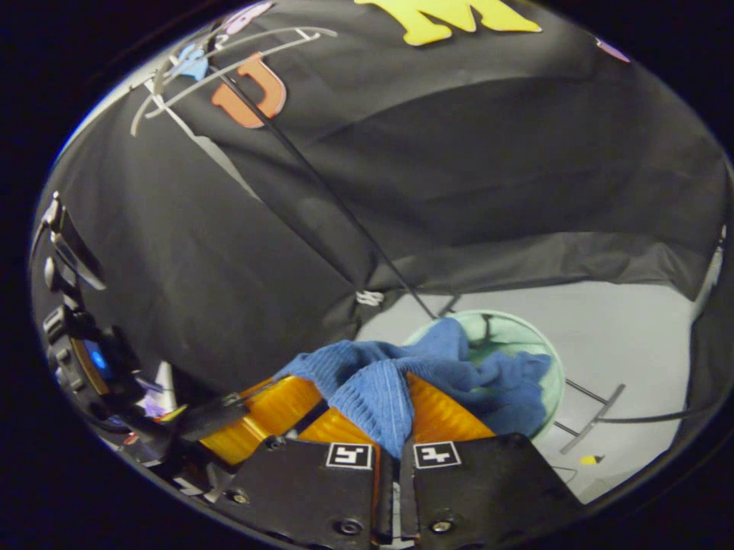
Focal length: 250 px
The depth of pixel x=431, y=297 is 113.1 cm.
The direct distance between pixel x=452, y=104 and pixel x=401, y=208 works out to 41.0 cm.
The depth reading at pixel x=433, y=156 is 55.5 cm.
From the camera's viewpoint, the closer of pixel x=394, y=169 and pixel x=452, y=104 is pixel x=452, y=104.
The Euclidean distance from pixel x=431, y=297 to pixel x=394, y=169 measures 72.0 cm.
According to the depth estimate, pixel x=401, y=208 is 75.5 cm from the camera.
